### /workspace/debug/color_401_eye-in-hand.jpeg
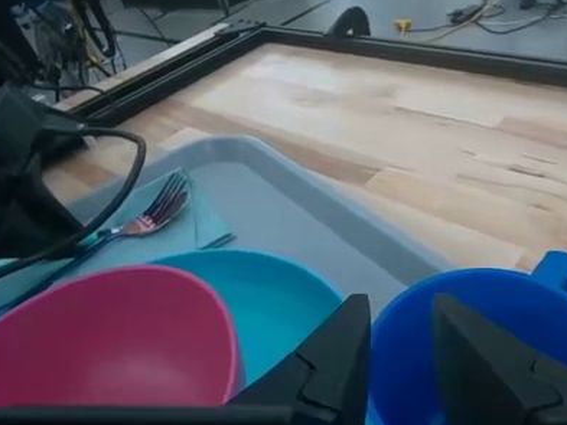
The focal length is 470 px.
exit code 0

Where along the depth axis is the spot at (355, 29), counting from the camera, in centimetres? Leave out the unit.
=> 66.5
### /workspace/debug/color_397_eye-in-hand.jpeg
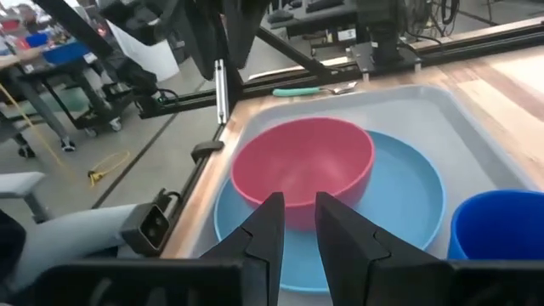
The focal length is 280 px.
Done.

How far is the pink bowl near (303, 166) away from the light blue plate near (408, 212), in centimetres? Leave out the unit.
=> 12.4
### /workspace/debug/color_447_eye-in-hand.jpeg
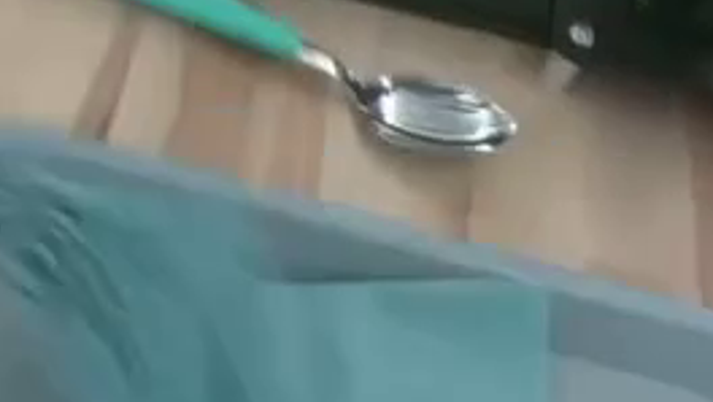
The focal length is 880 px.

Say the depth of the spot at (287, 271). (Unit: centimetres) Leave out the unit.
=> 28.8
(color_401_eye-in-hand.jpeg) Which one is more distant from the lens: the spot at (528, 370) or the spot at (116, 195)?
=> spot at (116, 195)
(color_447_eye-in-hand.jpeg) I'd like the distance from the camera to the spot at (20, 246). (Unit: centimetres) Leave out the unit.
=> 27.2
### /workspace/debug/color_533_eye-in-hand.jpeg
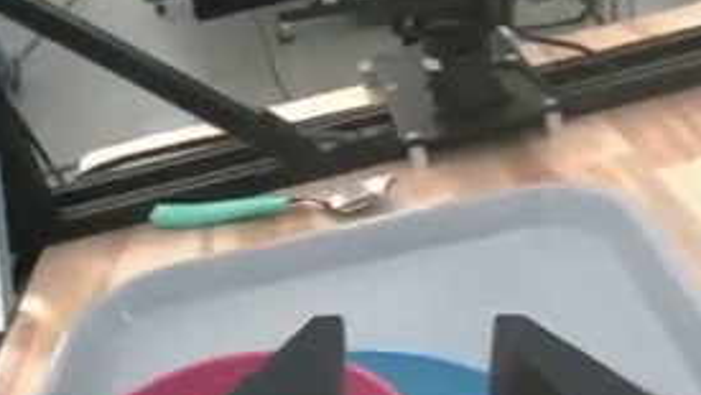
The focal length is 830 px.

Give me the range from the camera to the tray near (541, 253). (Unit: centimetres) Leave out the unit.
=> 49.5
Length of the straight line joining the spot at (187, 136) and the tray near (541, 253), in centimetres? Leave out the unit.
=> 39.7
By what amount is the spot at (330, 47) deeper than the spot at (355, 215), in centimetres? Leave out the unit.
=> 270.8
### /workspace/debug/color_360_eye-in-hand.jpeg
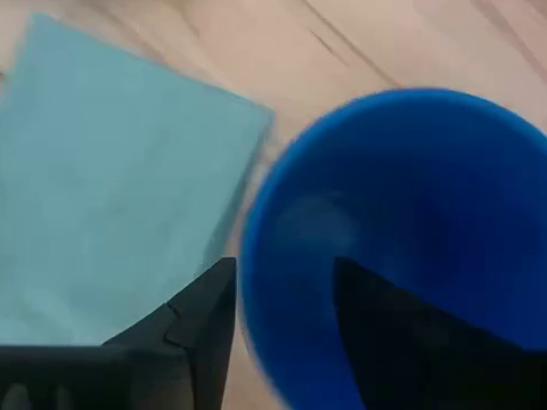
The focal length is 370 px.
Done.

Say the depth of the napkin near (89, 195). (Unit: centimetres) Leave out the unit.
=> 16.4
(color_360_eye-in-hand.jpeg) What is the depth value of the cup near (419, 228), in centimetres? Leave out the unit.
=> 16.0
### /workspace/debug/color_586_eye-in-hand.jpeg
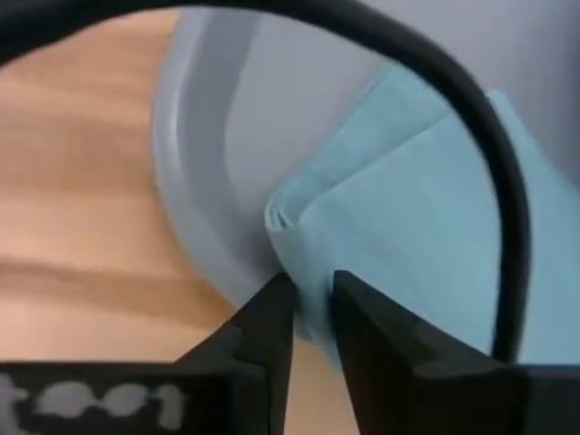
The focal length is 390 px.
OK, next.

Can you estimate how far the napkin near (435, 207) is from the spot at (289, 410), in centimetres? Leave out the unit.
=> 8.5
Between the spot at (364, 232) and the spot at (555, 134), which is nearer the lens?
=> spot at (364, 232)
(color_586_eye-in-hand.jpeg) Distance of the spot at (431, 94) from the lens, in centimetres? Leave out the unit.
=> 14.2
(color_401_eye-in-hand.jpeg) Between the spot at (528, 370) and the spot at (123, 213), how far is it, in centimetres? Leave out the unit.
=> 42.8
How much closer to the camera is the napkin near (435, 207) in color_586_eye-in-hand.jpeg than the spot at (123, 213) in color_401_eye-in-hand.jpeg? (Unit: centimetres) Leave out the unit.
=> 31.4
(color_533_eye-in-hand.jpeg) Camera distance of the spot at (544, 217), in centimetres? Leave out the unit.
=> 51.8
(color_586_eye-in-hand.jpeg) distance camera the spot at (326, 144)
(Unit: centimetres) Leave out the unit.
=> 13.4
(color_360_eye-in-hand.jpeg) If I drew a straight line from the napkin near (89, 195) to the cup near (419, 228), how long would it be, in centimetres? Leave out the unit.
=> 14.7
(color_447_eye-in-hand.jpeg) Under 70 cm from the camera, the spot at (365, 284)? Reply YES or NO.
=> YES.
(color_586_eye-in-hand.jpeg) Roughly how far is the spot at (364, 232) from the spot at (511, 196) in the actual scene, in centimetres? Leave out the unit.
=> 5.9
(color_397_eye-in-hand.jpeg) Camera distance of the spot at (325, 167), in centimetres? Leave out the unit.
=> 32.4
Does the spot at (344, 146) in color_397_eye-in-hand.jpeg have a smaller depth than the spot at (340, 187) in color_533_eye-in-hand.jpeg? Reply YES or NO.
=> YES.
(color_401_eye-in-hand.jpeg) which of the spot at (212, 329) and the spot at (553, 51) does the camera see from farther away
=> spot at (553, 51)
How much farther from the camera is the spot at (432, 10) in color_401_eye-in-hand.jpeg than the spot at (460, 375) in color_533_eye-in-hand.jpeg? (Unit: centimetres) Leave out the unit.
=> 288.2
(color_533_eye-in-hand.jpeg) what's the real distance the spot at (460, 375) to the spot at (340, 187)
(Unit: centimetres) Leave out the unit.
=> 28.3
